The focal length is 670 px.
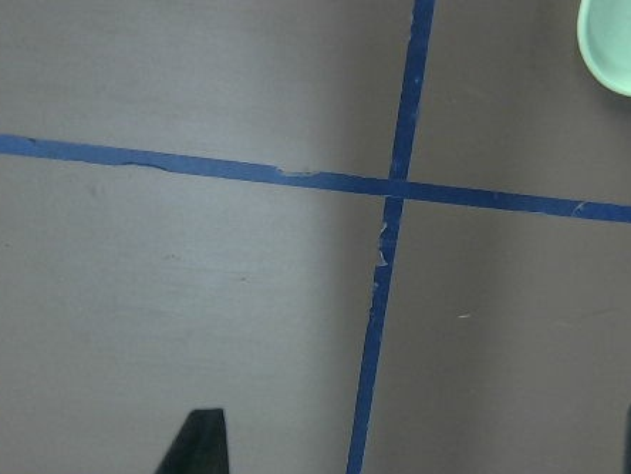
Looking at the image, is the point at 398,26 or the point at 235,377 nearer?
the point at 398,26

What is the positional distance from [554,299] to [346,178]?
0.460ft

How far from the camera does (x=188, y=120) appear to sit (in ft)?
1.13

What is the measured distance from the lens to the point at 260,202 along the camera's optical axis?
36.0cm

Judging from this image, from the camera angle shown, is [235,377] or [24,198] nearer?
[24,198]

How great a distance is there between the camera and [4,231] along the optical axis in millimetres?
376

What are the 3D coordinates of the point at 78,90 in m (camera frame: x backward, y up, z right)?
(-0.344, 0.072, -0.116)

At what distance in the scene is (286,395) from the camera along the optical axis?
40.9 centimetres

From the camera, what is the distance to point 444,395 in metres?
0.40

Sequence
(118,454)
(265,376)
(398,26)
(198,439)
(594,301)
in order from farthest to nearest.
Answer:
(118,454) → (265,376) → (594,301) → (398,26) → (198,439)

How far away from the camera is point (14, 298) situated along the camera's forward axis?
39.3cm

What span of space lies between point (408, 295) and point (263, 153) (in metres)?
0.11

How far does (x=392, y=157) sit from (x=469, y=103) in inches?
1.87

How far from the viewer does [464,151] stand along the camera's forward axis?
1.121ft

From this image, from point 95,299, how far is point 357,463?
193mm

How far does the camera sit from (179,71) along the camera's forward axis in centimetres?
33.6

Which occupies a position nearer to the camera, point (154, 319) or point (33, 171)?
point (33, 171)

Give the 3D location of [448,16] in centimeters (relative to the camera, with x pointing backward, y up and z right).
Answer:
(-31.6, 10.5, 6.3)

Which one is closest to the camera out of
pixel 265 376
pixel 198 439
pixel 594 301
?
pixel 198 439

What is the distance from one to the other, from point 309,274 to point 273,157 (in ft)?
0.23

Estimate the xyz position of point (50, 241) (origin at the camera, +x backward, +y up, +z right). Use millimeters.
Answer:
(-376, -3, -143)

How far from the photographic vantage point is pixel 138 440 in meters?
0.43

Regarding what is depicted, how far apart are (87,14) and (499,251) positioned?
0.24 m
